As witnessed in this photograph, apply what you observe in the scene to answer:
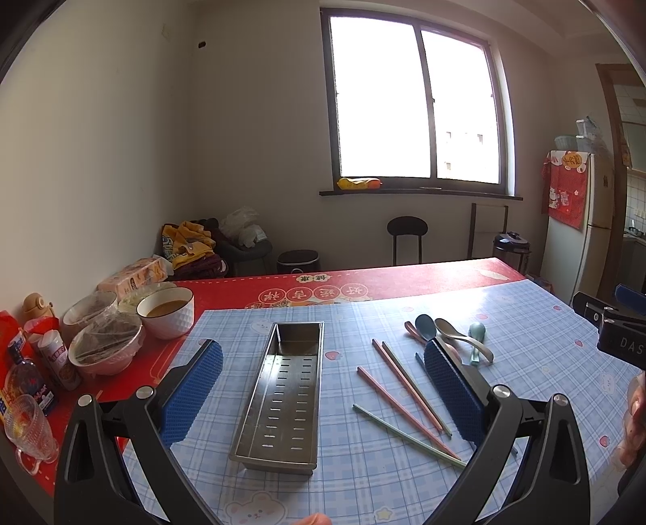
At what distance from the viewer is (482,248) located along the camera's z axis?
153.2 centimetres

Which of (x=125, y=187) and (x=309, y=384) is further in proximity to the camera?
(x=125, y=187)

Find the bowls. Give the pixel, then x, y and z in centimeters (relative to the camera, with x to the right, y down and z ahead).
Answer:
(133, 323), at (-38.3, 11.3, 39.4)

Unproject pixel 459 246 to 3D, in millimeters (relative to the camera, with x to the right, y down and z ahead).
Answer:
(951, -152, 1521)

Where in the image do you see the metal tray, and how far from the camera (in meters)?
[283,388], 0.351 meters

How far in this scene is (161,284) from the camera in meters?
0.663

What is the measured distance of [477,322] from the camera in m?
0.433

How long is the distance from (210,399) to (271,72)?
62.69 inches

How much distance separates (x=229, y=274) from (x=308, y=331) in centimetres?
82.9

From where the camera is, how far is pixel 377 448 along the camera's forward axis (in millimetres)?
241

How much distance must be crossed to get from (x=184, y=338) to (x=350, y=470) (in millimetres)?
430

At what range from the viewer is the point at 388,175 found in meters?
1.492

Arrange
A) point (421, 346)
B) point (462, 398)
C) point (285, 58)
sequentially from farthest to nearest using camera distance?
point (285, 58) → point (421, 346) → point (462, 398)

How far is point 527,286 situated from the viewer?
1.848ft

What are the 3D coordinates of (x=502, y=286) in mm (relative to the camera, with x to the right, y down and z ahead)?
(531, 51, 588)

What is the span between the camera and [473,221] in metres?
1.463

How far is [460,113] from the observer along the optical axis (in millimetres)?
1341

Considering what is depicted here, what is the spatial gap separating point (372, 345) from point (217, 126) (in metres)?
1.439

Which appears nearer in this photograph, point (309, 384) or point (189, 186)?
point (309, 384)
